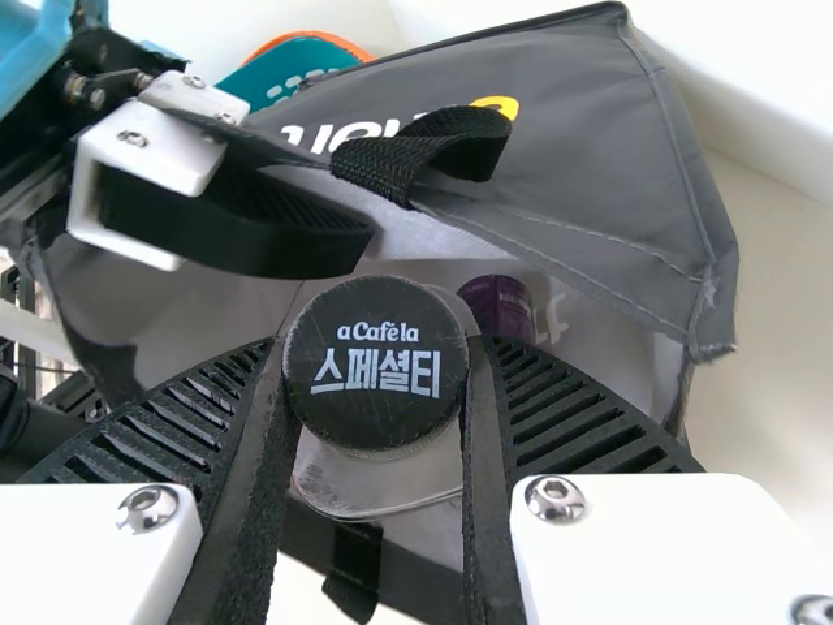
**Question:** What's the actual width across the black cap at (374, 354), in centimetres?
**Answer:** 3.7

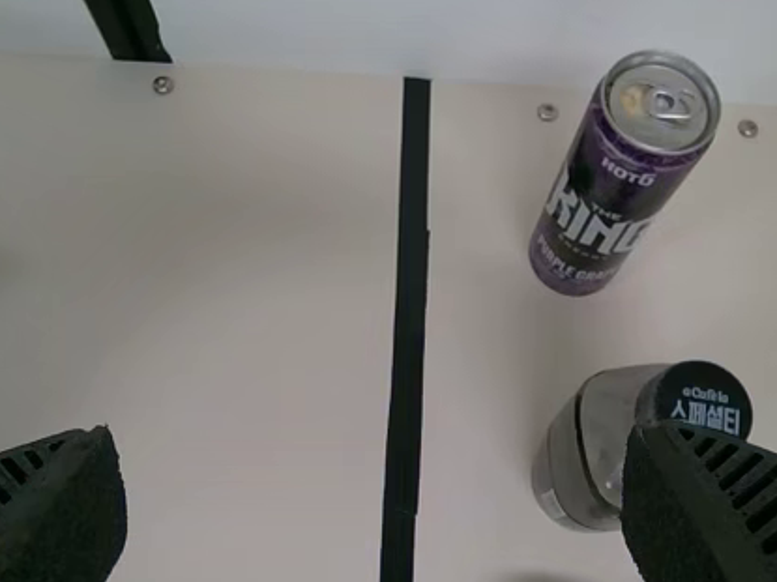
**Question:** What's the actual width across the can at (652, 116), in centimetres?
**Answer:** 5.2

